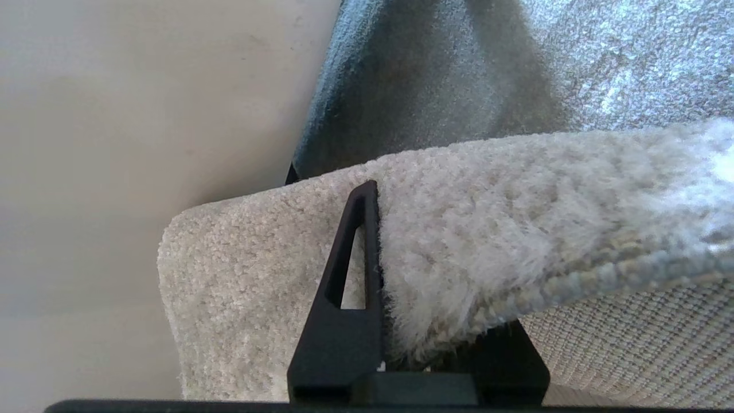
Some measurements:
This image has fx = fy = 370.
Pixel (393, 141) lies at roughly 443 mm from the camera.
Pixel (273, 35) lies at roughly 205 mm from the camera.
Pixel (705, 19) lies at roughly 247 mm from the camera.
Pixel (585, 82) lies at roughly 297 mm from the camera.
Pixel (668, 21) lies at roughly 259 mm from the camera.
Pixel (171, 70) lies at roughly 186 mm from the camera.
